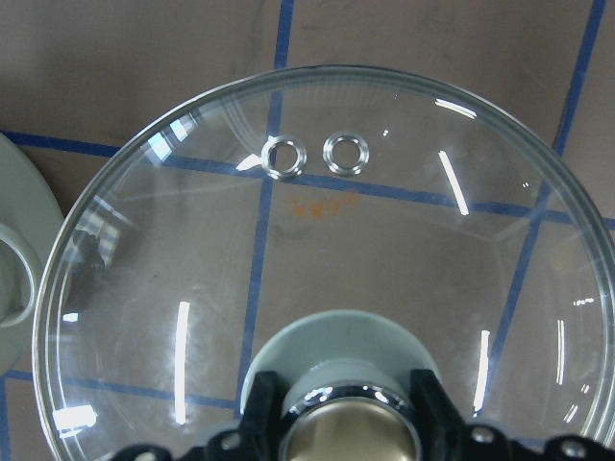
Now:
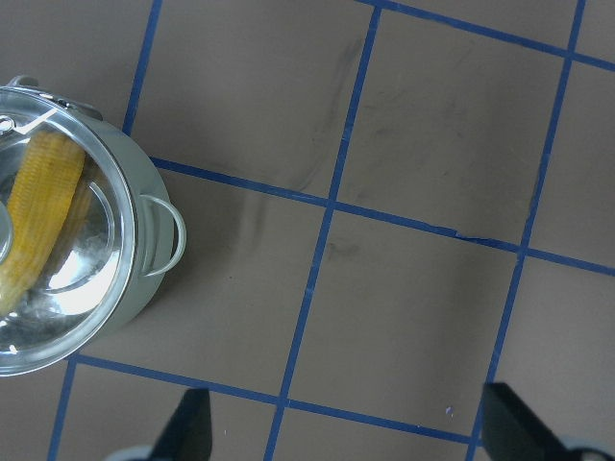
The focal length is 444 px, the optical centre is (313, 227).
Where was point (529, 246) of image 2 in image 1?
[548, 207]
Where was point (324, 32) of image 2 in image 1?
out of view
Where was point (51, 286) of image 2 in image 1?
out of view
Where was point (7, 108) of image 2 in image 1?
out of view
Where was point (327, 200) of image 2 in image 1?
hidden
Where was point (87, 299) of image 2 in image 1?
out of view
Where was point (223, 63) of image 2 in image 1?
out of view
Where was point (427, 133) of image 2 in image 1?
[397, 59]
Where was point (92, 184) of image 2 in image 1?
out of view
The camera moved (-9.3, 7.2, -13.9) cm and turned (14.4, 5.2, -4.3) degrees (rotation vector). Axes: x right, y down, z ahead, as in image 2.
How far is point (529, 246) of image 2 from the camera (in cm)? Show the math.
Match in image 1: (548, 207)
Lens distortion: small
Corrected for the turn = (548, 207) rotated by (-14.4, -5.2, 4.3) degrees = (500, 334)
Parallax in y = 334 - 246 = 88 px
Pixels from centre = 334 - 227 = 107 px
Depth = (focal length × move down - pixels from centre × move ahead) / parallax = (444 × 7.2 - 107 × (-13.9)) / 88 = (3196.8 - (-1487.3)) / 88 = 4684.1 / 88 = 53.2 cm
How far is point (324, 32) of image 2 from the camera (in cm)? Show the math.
Match in image 1: out of view, so can't triangulate
Depth ≈ 50.5 cm
